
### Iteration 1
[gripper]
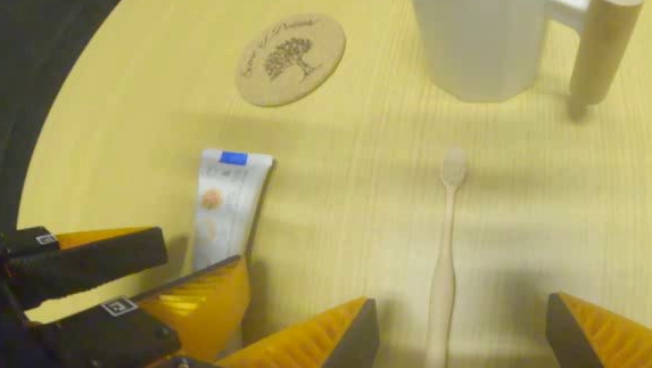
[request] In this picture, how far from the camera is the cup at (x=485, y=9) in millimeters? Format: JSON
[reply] {"value_mm": 127}

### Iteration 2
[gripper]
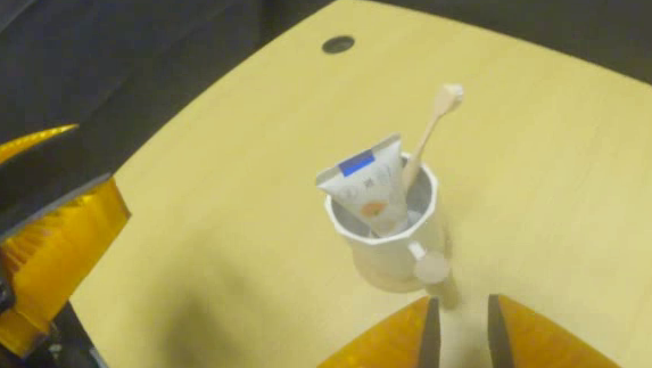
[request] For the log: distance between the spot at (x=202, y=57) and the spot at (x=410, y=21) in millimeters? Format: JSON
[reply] {"value_mm": 669}
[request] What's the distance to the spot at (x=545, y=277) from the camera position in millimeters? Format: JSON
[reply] {"value_mm": 261}
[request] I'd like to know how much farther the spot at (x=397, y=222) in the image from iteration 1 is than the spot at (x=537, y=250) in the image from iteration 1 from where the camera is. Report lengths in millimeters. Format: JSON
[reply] {"value_mm": 37}
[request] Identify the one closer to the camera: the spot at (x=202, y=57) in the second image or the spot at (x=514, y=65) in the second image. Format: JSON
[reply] {"value": "spot at (x=514, y=65) in the second image"}
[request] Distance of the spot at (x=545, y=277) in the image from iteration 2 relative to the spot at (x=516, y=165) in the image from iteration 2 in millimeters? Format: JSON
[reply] {"value_mm": 137}
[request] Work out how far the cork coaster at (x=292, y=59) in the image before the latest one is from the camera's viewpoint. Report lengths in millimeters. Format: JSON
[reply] {"value_mm": 269}
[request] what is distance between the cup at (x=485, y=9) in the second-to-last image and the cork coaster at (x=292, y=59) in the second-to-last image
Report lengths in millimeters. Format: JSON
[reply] {"value_mm": 172}
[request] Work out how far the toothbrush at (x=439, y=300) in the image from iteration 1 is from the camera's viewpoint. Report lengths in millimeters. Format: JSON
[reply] {"value_mm": 176}
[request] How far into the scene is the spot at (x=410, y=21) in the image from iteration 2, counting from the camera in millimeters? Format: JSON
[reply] {"value_mm": 550}
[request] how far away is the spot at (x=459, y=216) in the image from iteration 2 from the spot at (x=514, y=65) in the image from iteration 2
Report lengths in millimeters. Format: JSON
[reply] {"value_mm": 268}
